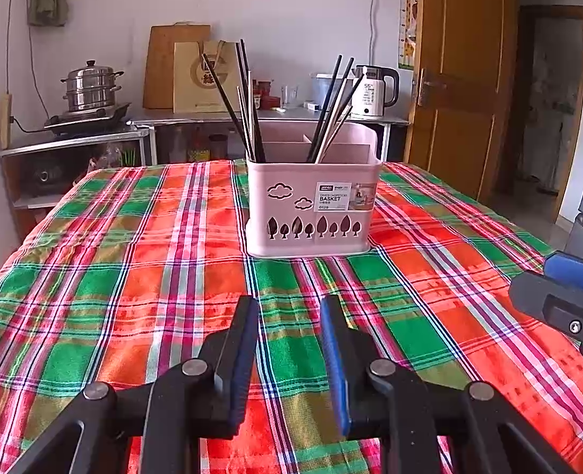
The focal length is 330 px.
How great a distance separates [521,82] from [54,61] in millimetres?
3864

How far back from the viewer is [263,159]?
362 millimetres

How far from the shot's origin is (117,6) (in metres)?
1.194

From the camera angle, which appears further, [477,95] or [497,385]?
[477,95]

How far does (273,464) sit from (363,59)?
6.233ft

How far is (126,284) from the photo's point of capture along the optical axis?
1.005 ft

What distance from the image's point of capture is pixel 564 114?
270.9cm

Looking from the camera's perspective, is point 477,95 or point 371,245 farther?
point 477,95

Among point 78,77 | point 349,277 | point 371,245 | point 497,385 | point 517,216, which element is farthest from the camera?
point 517,216

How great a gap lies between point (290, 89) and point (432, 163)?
82.2cm

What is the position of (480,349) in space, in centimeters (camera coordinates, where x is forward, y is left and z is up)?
(24.9, -16.9, -10.3)

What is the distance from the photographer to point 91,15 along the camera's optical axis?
46.05 inches

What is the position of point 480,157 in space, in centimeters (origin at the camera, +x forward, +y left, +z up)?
(167.1, -111.9, 45.7)

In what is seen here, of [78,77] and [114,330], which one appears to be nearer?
[114,330]

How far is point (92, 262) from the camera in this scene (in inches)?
13.04

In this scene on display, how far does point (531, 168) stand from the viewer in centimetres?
298.9

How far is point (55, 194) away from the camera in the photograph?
116.5 centimetres

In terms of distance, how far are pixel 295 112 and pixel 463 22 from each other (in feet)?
3.293

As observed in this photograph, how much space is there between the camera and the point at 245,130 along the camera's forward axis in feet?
1.095

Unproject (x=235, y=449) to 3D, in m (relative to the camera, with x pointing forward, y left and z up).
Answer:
(0.172, 0.035, -0.133)

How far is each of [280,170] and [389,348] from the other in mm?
201

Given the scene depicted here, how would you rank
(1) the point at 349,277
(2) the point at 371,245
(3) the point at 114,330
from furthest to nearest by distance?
(2) the point at 371,245, (1) the point at 349,277, (3) the point at 114,330

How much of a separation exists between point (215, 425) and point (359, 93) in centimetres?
143.2
